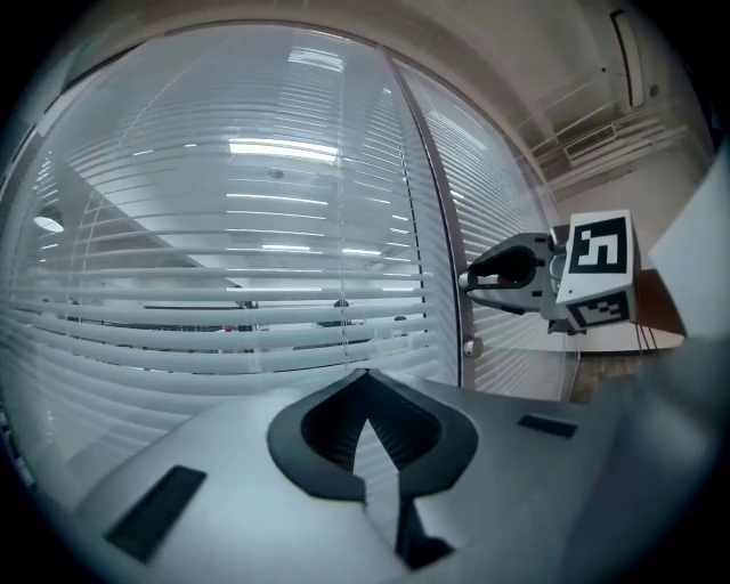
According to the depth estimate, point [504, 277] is 20.0 centimeters from the camera.
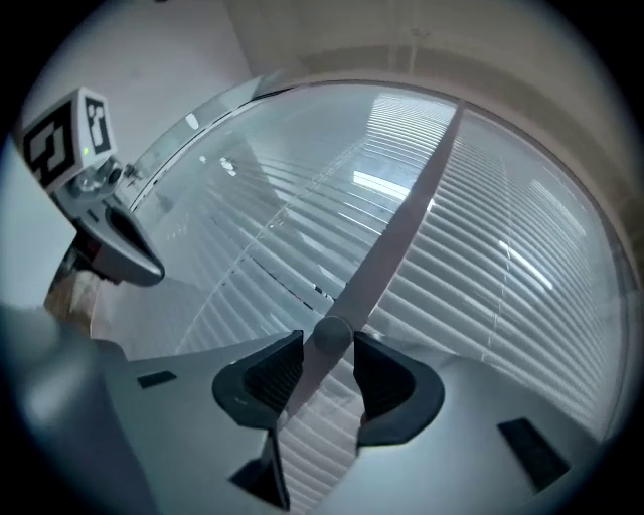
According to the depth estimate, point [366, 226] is 17.1 centimeters from the camera.
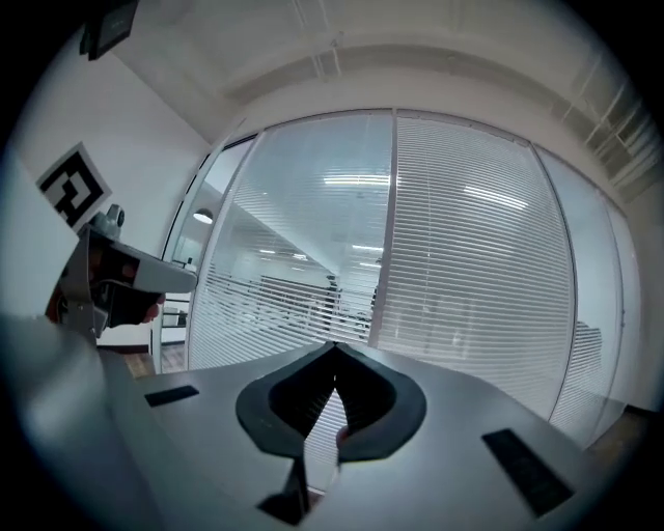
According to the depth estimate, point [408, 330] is 47.3 centimeters from the camera.
